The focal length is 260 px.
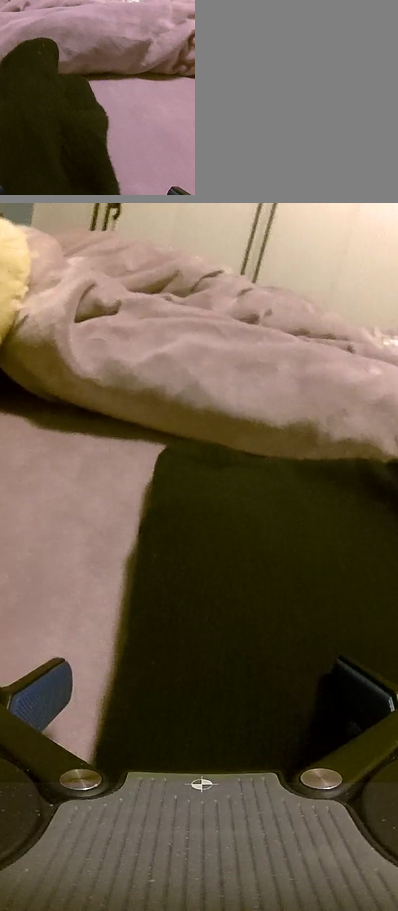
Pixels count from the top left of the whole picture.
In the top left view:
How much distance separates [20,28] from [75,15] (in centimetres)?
9.6

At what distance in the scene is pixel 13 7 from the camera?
72.9 cm

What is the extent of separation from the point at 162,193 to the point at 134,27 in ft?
1.010

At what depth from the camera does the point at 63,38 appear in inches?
16.45

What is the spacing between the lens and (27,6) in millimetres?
742

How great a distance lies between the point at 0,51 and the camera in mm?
398

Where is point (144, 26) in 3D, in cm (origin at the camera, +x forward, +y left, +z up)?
(44.5, -8.4, 12.7)

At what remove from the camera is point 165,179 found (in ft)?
0.739

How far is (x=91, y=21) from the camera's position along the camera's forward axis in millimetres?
430

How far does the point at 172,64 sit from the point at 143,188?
299 millimetres

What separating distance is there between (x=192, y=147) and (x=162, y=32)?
0.244 m

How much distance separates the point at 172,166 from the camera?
0.243 m

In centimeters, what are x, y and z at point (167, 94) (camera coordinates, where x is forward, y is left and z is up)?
(39.9, -11.0, 0.6)

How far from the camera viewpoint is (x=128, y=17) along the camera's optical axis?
0.449 m

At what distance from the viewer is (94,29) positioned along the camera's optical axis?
42.4 centimetres

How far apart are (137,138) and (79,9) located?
0.277m

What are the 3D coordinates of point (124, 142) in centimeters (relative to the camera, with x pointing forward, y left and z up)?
(27.8, -2.9, -4.9)
